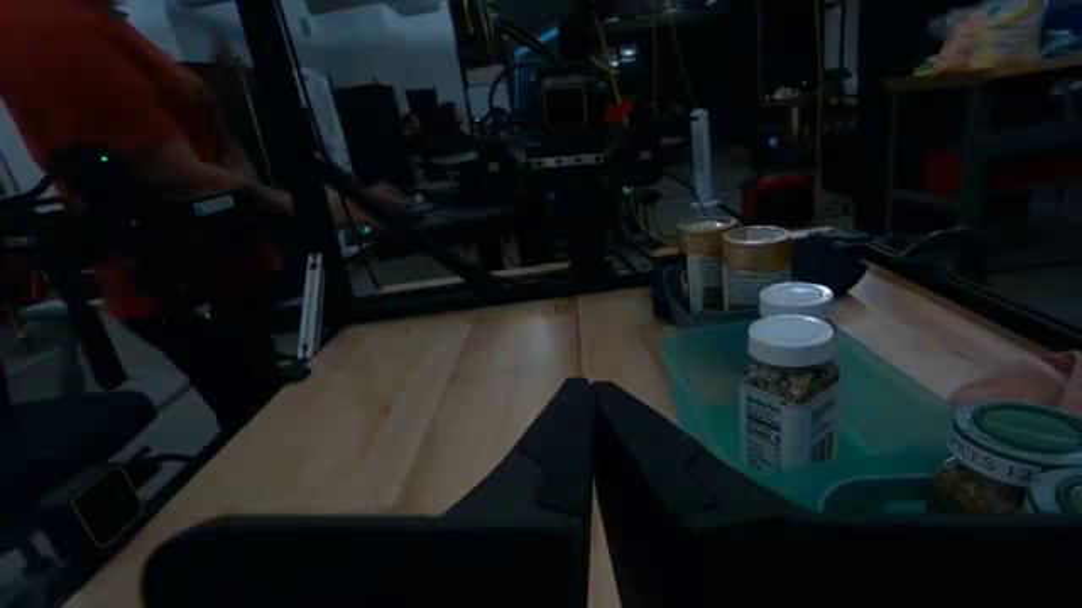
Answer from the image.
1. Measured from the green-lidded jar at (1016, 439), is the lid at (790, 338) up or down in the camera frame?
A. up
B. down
A
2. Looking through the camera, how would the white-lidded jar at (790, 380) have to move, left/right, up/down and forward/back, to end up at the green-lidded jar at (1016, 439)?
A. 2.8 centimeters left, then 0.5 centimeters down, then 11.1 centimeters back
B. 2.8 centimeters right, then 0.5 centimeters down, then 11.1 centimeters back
B
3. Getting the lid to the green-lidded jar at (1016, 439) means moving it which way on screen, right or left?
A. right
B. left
A
